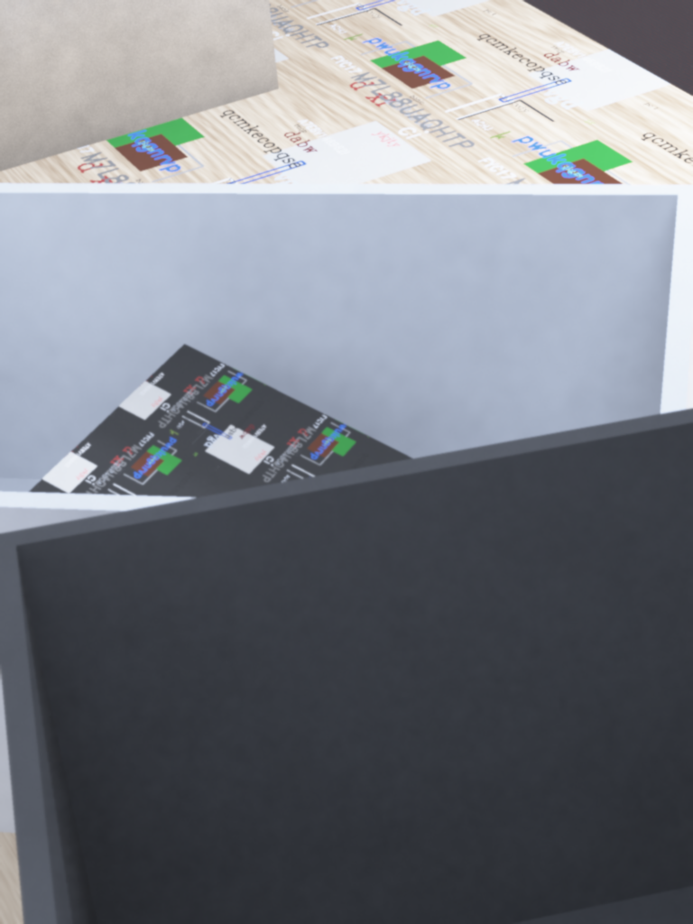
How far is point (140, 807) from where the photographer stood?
728mm

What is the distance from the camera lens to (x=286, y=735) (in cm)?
72.3

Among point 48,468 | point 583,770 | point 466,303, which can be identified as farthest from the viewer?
point 48,468

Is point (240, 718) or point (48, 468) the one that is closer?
point (240, 718)

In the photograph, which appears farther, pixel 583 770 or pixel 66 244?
pixel 66 244

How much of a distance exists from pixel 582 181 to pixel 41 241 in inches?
17.27

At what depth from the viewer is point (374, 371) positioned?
100.7cm

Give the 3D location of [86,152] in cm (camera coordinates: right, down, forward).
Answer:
(-17.7, -21.0, 140.8)

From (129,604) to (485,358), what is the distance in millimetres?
356

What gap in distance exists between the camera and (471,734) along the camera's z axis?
0.74 meters

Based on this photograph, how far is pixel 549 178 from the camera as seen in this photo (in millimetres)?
1320

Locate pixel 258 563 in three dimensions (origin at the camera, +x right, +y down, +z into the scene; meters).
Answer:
(-0.029, 0.033, 0.680)

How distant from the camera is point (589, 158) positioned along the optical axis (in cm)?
133.8

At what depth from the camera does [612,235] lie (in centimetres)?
94.3

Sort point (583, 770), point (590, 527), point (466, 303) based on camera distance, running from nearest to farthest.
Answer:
point (590, 527) → point (583, 770) → point (466, 303)

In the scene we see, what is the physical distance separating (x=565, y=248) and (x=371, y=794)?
1.027 ft

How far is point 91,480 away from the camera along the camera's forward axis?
3.022 ft

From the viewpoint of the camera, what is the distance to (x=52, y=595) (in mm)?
671

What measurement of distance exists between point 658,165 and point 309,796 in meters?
0.69

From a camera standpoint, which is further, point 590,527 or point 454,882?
point 454,882

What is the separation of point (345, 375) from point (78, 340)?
13.4cm

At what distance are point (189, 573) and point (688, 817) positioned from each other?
9.13 inches

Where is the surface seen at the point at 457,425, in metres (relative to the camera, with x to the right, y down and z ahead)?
(0.055, -0.018, 1.017)
